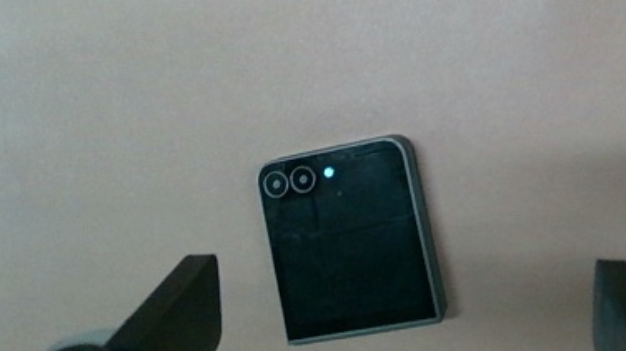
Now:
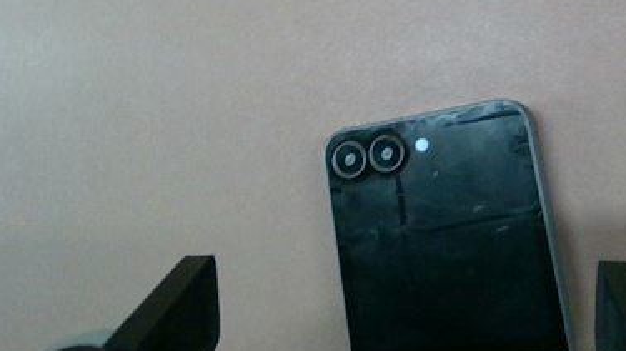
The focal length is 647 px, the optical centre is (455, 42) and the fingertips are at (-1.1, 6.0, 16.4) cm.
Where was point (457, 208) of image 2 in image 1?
[355, 217]
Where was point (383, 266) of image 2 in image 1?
[304, 261]
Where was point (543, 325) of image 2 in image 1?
[420, 296]
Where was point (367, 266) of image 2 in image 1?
[292, 261]
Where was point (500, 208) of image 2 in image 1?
[386, 217]
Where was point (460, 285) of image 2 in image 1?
[360, 271]
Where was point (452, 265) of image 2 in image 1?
[353, 258]
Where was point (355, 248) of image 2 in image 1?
[283, 248]
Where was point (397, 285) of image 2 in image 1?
[315, 274]
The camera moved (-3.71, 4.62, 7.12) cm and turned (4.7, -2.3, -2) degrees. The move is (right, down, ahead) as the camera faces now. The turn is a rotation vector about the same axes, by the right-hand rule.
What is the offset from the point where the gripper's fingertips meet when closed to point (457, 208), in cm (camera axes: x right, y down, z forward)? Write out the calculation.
In image 1: (355, 217)
Lens distortion: small
With the camera's turn undone = (355, 217) rotated by (-4.7, 2.3, 2) degrees = (372, 271)
Shift in x = 372 - 457 = -85 px
Pixels from centre = 372 - 455 = -83 px
Depth = (focal length × move right - pixels from centre × move ahead) / shift = (647 × (-3.71) - (-83) × 7.12) / (-85) = (-2400.37 - (-590.96)) / (-85) = -1809.41 / (-85) = 21.3 cm
Right of the camera = (x - centre x) × depth / focal length = (457 - 455) × 21.3 / 647 = 0.1 cm
Down from the camera = (y - centre y) × depth / focal length = (208 - 42) × 21.3 / 647 = 5.5 cm
Offset = (right, down, depth) - fingertips = (0.1, 5.5, 21.3) - (-1.1, 6.0, 16.4) = (1.2, -0.5, 4.9) cm
Between the fingers? no
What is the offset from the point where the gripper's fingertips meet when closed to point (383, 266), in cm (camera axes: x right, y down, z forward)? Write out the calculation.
In image 1: (304, 261)
Lens distortion: small
With the camera's turn undone = (304, 261) rotated by (-4.7, 2.3, 2) degrees = (318, 315)
Shift in x = 318 - 383 = -65 px
Pixels from centre = 318 - 455 = -137 px
Depth = (focal length × move right - pixels from centre × move ahead) / shift = (647 × (-3.71) - (-137) × 7.12) / (-65) = (-2400.37 - (-975.44)) / (-65) = -1424.93 / (-65) = 21.9 cm
Right of the camera = (x - centre x) × depth / focal length = (383 - 455) × 21.9 / 647 = -2.4 cm
Down from the camera = (y - centre y) × depth / focal length = (266 - 42) × 21.9 / 647 = 7.6 cm
Offset = (right, down, depth) - fingertips = (-2.4, 7.6, 21.9) - (-1.1, 6.0, 16.4) = (-1.3, 1.6, 5.5) cm
Between the fingers? no
